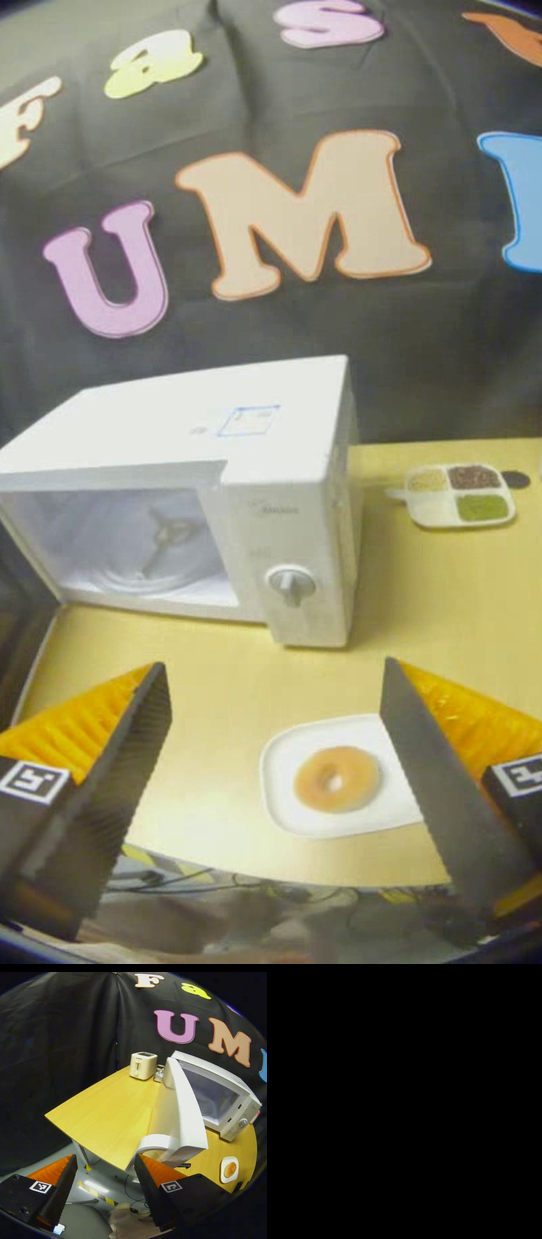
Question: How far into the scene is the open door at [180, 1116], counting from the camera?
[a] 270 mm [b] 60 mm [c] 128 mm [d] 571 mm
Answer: [c] 128 mm

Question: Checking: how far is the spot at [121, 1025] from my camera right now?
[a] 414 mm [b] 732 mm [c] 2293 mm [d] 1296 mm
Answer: [b] 732 mm

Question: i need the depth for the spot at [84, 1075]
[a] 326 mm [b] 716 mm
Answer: [b] 716 mm

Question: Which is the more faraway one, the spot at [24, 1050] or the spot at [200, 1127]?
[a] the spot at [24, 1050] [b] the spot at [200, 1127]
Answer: [a] the spot at [24, 1050]

